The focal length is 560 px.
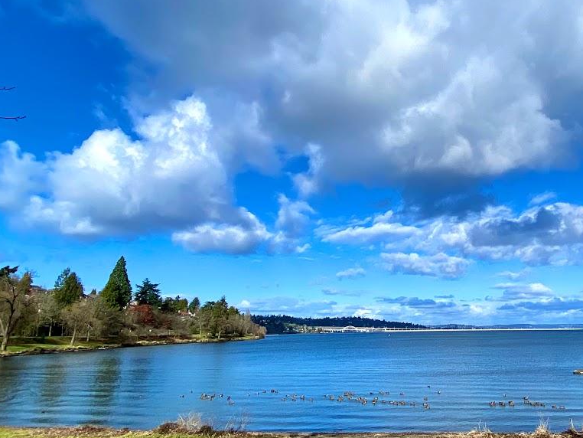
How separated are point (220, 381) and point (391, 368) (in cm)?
2680

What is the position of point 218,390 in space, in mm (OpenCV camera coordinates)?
(-5719, 15220, 52833)

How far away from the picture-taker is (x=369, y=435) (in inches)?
781

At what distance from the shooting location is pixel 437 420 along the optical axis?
100 ft

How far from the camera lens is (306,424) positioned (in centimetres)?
3056

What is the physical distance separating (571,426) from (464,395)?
1076 inches

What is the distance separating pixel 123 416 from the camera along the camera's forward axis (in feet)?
119

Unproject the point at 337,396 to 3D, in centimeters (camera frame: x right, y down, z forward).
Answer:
(408, 1403, 4507)

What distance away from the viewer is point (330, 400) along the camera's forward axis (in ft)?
139

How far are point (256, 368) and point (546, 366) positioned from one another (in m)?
40.9

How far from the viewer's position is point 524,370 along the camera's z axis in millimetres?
67245

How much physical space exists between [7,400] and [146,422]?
16.8 meters

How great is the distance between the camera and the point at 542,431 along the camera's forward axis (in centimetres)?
1654

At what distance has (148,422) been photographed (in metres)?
33.1

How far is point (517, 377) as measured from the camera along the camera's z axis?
57604 mm

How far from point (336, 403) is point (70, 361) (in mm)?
58652

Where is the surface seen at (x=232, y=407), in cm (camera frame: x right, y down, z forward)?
(-342, 1285, 4041)
